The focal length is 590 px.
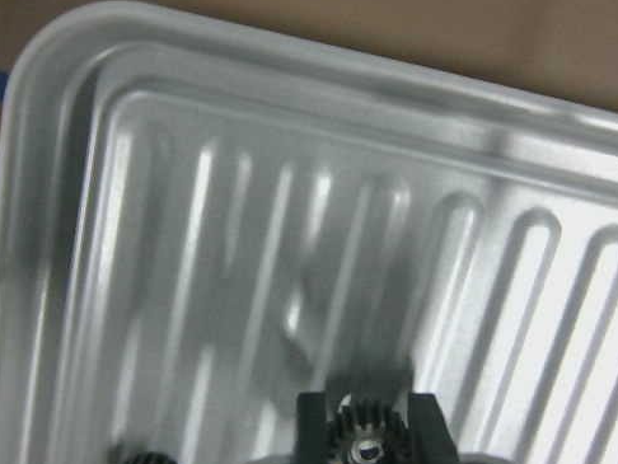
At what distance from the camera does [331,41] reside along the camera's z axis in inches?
5.56

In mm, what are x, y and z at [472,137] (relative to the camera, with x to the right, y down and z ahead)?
(40, -23, 144)

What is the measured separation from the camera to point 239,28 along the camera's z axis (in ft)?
0.43

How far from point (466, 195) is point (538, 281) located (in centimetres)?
3.0

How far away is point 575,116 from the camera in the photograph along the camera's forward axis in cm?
13.9

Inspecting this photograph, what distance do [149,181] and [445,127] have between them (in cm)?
7.5

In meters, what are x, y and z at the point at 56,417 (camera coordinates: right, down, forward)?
(-0.069, 0.051, 0.166)

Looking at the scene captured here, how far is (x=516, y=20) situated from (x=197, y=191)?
88mm

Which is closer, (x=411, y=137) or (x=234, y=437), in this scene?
(x=411, y=137)

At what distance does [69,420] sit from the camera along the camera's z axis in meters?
0.17

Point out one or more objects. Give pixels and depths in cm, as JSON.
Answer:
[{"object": "ribbed metal tray", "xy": [233, 167], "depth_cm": 14.8}]

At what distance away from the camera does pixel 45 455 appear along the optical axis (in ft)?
0.55

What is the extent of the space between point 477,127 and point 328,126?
0.04 meters

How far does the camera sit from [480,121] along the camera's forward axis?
0.469ft

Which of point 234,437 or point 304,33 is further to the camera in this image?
point 234,437

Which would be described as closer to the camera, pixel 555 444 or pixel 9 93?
pixel 9 93

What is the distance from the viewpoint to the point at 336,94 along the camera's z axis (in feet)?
0.47

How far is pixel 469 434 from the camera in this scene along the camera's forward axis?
0.16m
